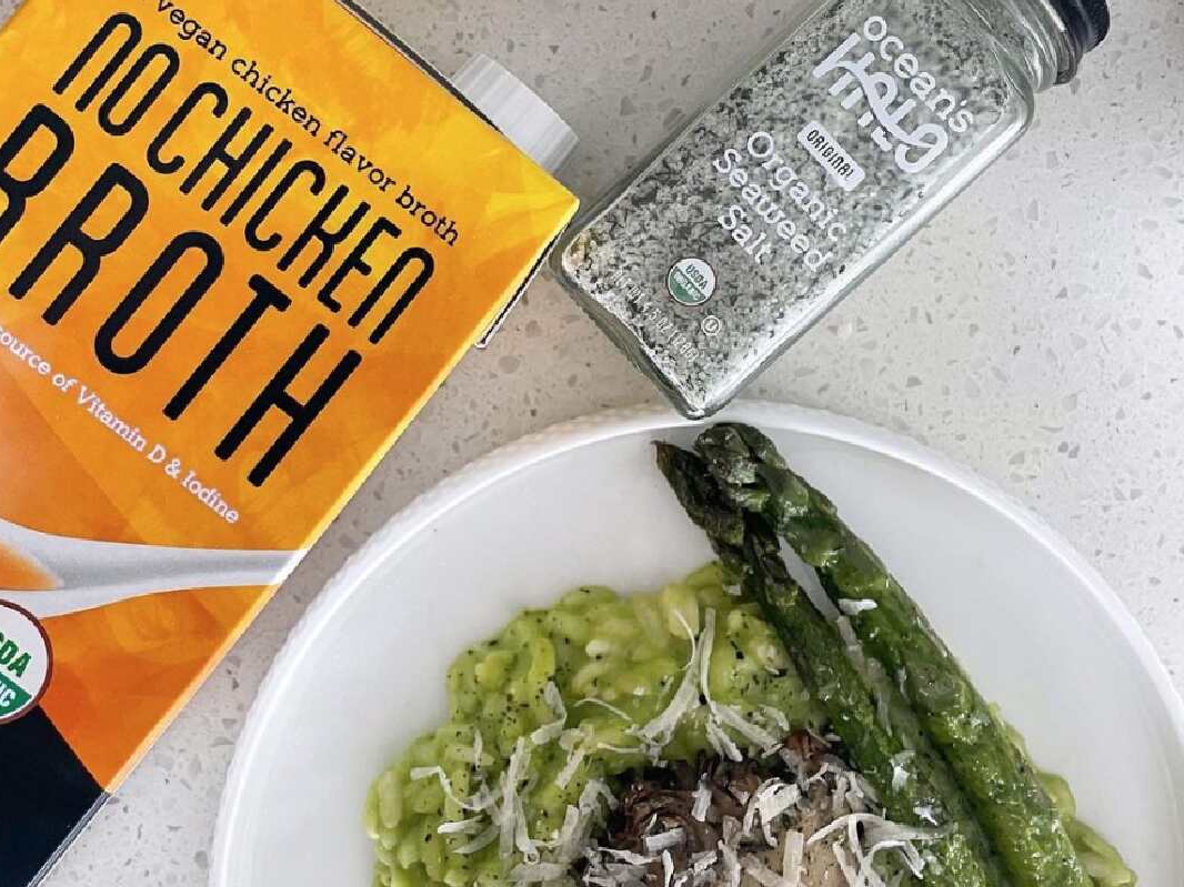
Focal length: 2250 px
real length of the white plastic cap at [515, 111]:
2.6 cm
